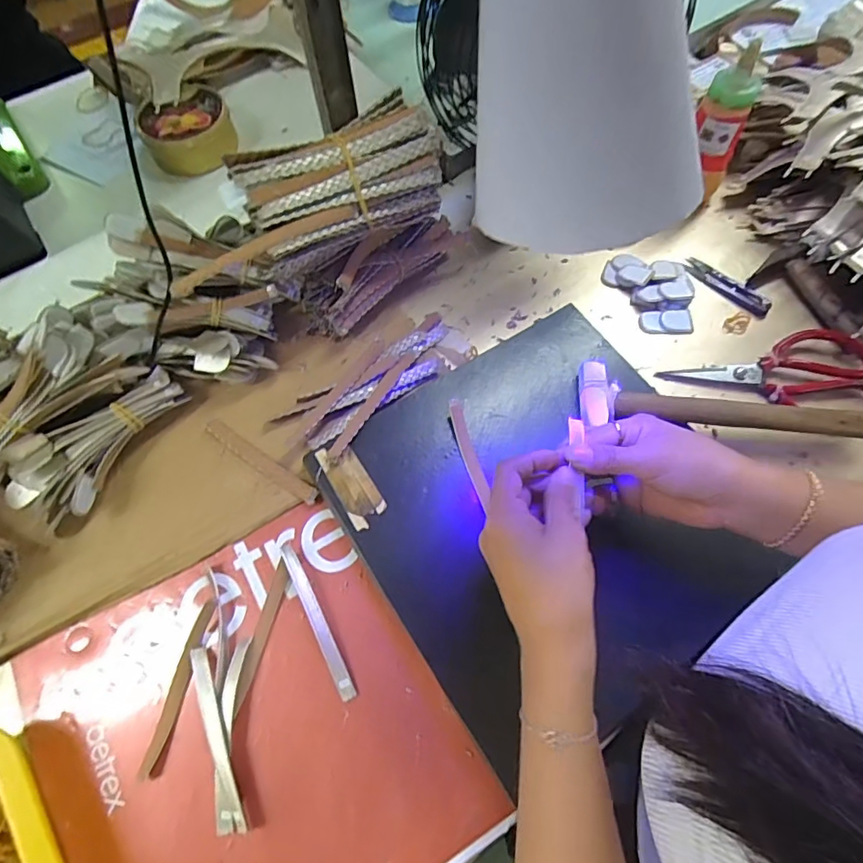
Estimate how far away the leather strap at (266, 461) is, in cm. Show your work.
Edges: (207, 424), (315, 500)
Real span ≈ 12.2 cm
Apparent span = sqrt((315 - 207)^2 + (500 - 424)^2) = 132 px
Focal length ≈ 500 px
Depth = focal length * real span / apparent span = 500 * 12.2 / 132 = 46.2 cm
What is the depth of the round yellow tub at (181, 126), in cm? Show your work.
Edges: (143, 143), (230, 113)
Real span ≈ 10.1 cm
Apparent span = sqrt((230 - 143)^2 + (143 - 113)^2) = 92 px
Depth = focal length * real span / apparent span = 500 * 10.1 / 92 = 54.9 cm
